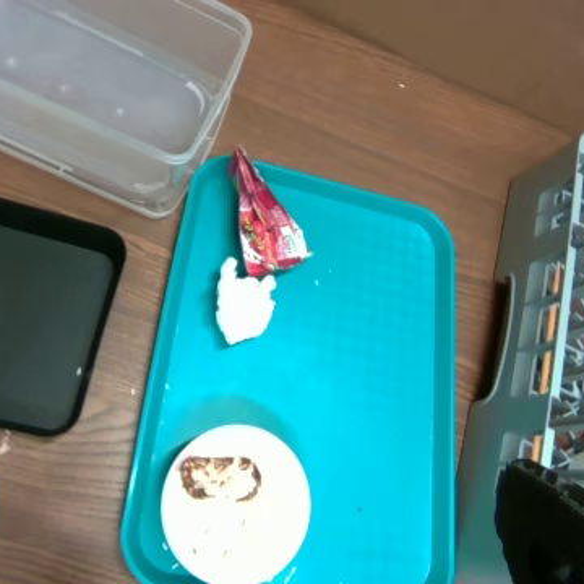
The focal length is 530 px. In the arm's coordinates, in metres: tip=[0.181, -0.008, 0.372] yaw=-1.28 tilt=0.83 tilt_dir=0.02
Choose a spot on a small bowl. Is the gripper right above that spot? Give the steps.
Small bowl: pixel (234, 537)
Spot straight below the gripper: (118, 475)
Offset right in the image ≈ 0.096 m
Offset up in the image ≈ -0.048 m
Image right, in the arm's axes = (cos(yaw), sin(yaw)) = (cos(-1.28), sin(-1.28)) = (0.287, -0.958)
Image up, in the arm's axes = (-sin(yaw), cos(yaw)) = (0.958, 0.287)
Move = offset right * image right + offset up * image up = 0.096 * (0.287, -0.958) + (-0.048) * (0.958, 0.287) = (-0.018, -0.106) m
New position = tip + move = (0.181, -0.008) + (-0.018, -0.106) = (0.163, -0.114) m
Distance to move = sqrt((-0.018)^2 + (-0.106)^2) = 0.108 m
Lined up (within 0.02 m)? 0.108 >= 0.02, so no
